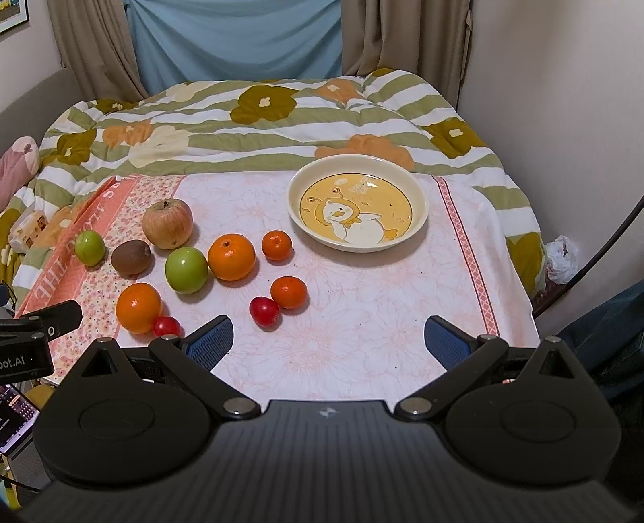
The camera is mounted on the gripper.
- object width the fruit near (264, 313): 1.5 in.
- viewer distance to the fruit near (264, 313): 12.0 in.
